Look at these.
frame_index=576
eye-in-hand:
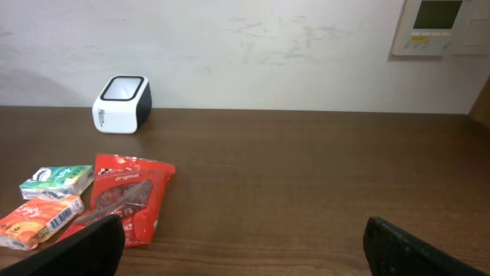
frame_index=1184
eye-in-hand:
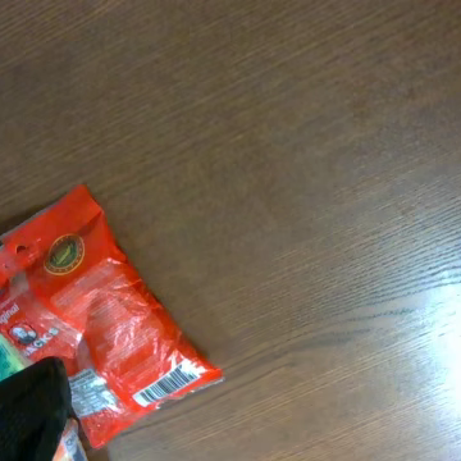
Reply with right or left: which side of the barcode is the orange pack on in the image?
Left
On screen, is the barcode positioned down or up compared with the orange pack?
Down
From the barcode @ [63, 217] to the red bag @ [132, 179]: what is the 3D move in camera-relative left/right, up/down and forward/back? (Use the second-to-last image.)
Right 65 mm, then up 39 mm, then forward 39 mm
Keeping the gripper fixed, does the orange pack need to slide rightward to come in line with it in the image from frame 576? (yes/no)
Yes
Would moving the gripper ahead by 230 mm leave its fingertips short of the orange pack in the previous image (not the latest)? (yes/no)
No
